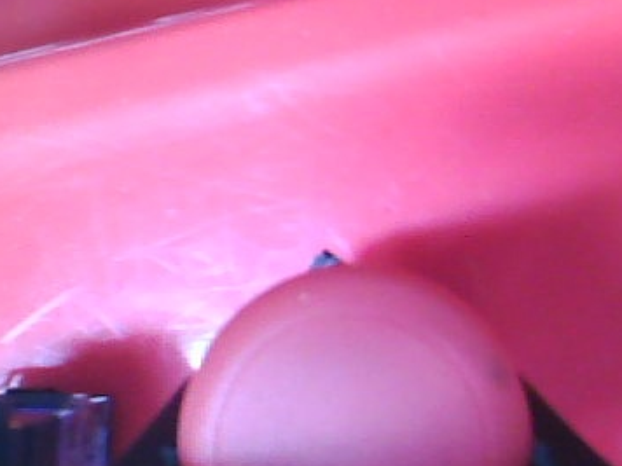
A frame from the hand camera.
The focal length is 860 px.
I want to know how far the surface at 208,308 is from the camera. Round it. Depth: 18 centimeters.
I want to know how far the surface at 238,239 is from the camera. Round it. Depth: 18 centimeters.
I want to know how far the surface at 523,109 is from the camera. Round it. Depth: 18 centimeters.
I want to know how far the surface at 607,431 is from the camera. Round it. Depth: 17 centimeters.
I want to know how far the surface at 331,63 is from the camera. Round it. Depth: 18 centimeters.
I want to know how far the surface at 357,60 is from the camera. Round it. Depth: 18 centimeters.
